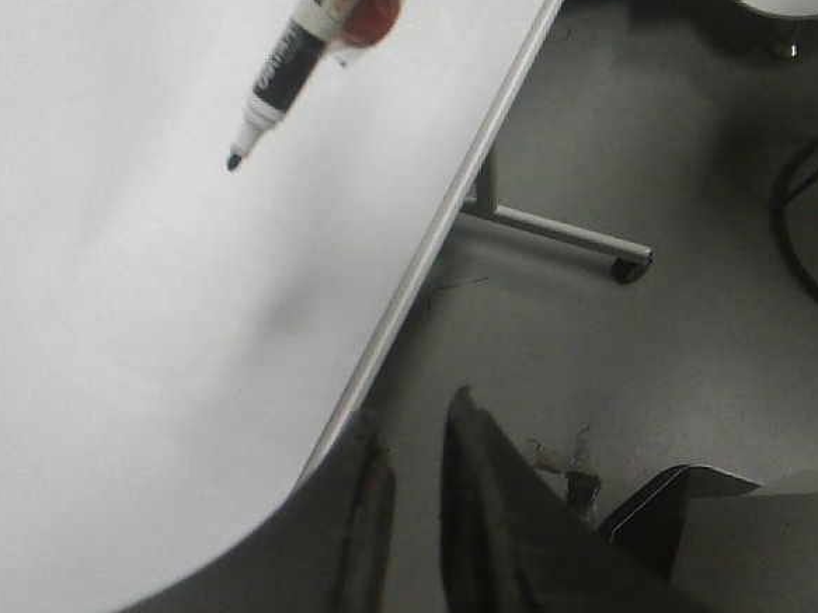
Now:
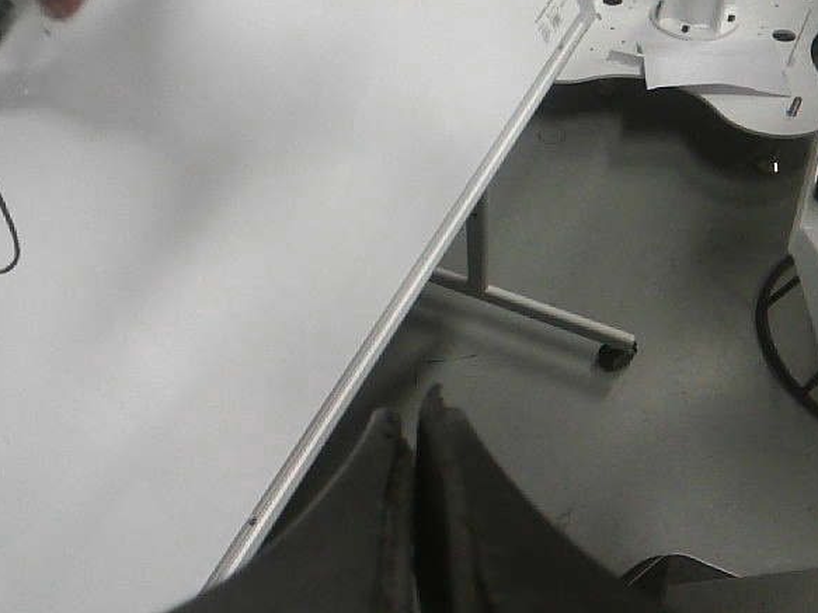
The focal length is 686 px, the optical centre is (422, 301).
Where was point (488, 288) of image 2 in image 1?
[498, 208]
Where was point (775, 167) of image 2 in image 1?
[793, 51]
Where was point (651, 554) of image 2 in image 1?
[671, 464]
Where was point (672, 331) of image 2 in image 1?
[688, 238]
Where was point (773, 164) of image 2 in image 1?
[791, 48]
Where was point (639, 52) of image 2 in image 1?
out of view
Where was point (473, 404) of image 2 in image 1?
[488, 327]
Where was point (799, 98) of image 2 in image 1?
out of view
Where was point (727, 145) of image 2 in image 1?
[742, 30]
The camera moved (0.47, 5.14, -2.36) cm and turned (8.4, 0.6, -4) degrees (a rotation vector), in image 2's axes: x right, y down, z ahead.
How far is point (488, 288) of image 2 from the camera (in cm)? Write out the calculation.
Match in image 1: (498, 208)
Lens distortion: small
With the camera's turn undone = (498, 208) rotated by (-8.4, -0.6, 4) degrees = (493, 314)
Shift in y = 314 - 288 = 26 px
Pixels from centre = 314 - 301 = 13 px
Depth = (focal length × move down - pixels from centre × move ahead) / shift = (686 × 5.14 - 13 × (-2.36)) / 26 = (3526.04 - (-30.68)) / 26 = 3556.72 / 26 = 136.8 cm
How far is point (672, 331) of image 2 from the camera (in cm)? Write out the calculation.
Match in image 1: (688, 238)
Lens distortion: small
With the camera's turn undone = (688, 238) rotated by (-8.4, -0.6, 4) degrees = (680, 357)
Shift in y = 357 - 331 = 26 px
Pixels from centre = 357 - 301 = 56 px
Depth = (focal length × move down - pixels from centre × move ahead) / shift = (686 × 5.14 - 56 × (-2.36)) / 26 = (3526.04 - (-132.16)) / 26 = 3658.2 / 26 = 140.7 cm
